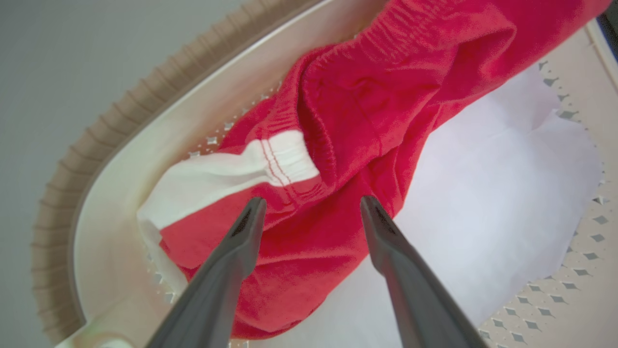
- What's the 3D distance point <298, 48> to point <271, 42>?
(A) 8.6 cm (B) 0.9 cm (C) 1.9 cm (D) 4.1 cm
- C
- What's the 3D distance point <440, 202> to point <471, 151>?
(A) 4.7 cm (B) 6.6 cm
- A
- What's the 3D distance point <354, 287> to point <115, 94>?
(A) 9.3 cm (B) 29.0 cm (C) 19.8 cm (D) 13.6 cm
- B
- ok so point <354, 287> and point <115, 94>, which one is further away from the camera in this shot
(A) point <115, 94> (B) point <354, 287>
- A
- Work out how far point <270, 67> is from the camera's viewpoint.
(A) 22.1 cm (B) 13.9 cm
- B
